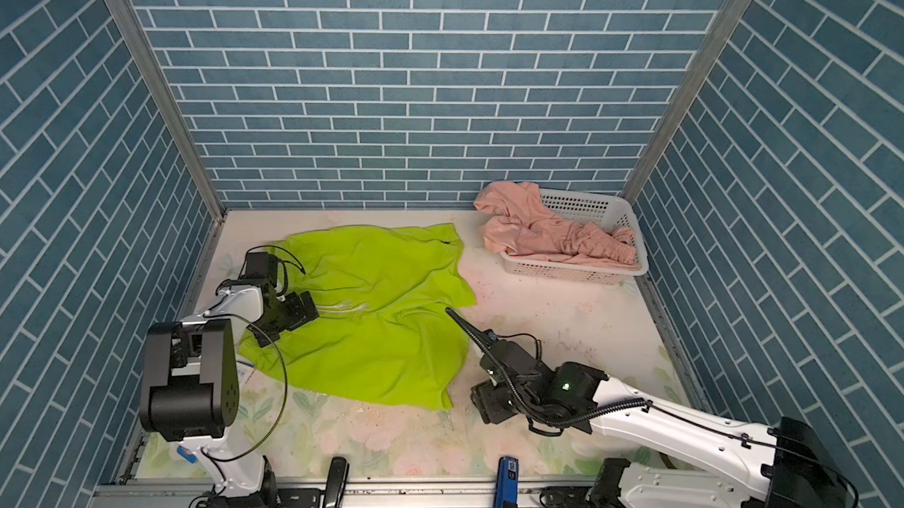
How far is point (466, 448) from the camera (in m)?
0.827
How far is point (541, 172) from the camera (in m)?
1.188
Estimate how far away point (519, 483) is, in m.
0.778
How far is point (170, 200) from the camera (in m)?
1.047
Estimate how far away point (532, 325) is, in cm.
100.6
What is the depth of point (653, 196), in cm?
114.0
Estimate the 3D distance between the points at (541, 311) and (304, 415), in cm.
59.4
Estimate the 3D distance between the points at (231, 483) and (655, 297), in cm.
106.4
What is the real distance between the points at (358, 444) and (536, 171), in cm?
83.6
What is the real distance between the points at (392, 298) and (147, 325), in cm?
55.5
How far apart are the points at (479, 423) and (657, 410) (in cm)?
41.8
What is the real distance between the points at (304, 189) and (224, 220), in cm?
25.8
